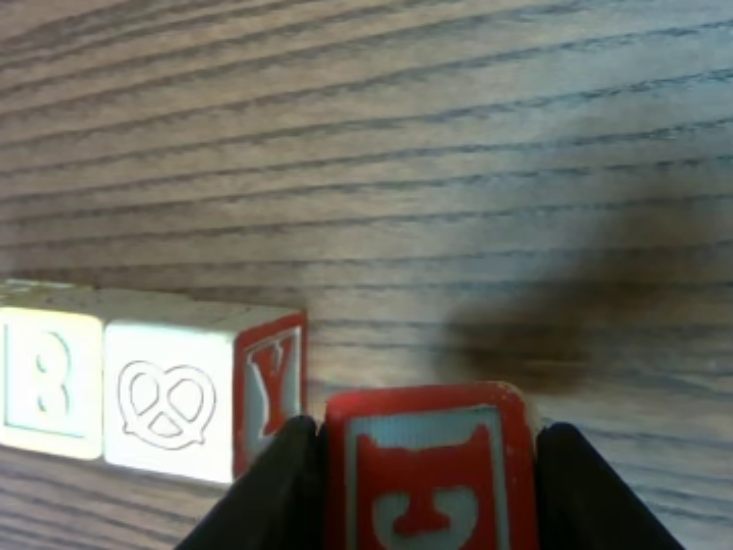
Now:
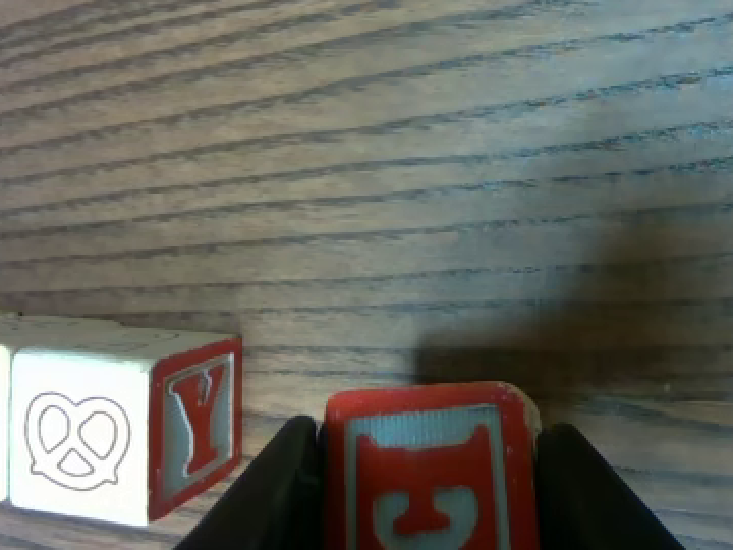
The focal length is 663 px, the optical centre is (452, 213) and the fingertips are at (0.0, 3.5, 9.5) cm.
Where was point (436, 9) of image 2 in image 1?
[495, 3]
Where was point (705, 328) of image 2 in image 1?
out of view
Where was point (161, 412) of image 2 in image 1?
[243, 380]
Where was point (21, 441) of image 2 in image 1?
[114, 404]
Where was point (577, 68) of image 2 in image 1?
[631, 61]
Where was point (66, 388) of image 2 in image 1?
[155, 356]
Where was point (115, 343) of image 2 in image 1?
[194, 316]
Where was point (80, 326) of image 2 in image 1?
[157, 300]
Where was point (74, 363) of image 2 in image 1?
[162, 334]
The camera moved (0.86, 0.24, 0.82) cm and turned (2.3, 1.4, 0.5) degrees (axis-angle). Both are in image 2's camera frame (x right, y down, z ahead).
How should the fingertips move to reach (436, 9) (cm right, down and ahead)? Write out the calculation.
Same point in image 1: (495, 3)
Lens distortion: small
Corrected for the turn = (495, 3) rotated by (-2.3, -1.4, -0.5) degrees = (477, 32)
Disparity in x = 477 - 436 = 41 px
Pixels from centre = 477 - 452 = 25 px
Depth = (focal length · move right - pixels from centre · move ahead) / disparity = (663 · 0.86 - 25 · 0.82) / 41 = (570.18 - 20.5) / 41 = 549.68 / 41 = 13.4 cm
Right of the camera = (x - centre x) · depth / focal length = (436 - 452) · 13.4 / 663 = -0.3 cm
Down from the camera = (y - centre y) · depth / focal length = (9 - 213) · 13.4 / 663 = -4.1 cm
Offset = (right, down, depth) - fingertips = (-0.3, -4.1, 13.4) - (0.0, 3.5, 9.5) = (-0.3, -7.6, 3.9) cm
Between the fingers? no
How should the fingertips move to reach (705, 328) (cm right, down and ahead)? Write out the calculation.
Same point in image 1: out of view, so can't triangulate
Depth ≈ 12.0 cm
Right of the camera = (x - centre x) · depth / focal length = (705 - 452) · 12.0 / 663 = 4.6 cm
Down from the camera = (y - centre y) · depth / focal length = (328 - 213) · 12.0 / 663 = 2.1 cm
Offset = (right, down, depth) - fingertips = (4.6, 2.1, 12.0) - (0.0, 3.5, 9.5) = (4.6, -1.4, 2.5) cm
Between the fingers? no
